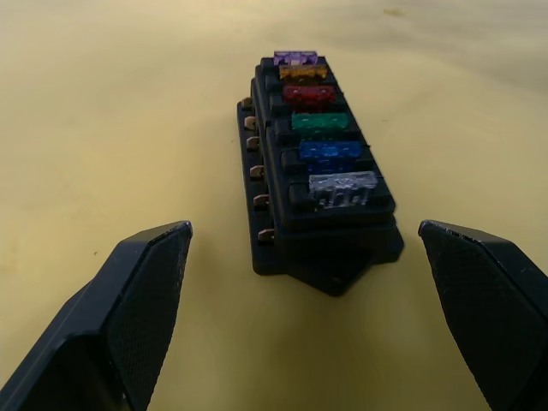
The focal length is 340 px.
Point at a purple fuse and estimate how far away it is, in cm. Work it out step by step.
Position in the image: (282, 57)
Edges: (274, 58), (317, 58)
Apparent span = 317 - 274 = 43 px
Physical span: about 2.0 cm
Depth = focal length * physical span / apparent span = 340 * 2.0 / 43 = 15.8 cm
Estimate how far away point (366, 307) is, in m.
0.111
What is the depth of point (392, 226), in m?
0.105
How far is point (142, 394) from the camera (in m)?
0.067
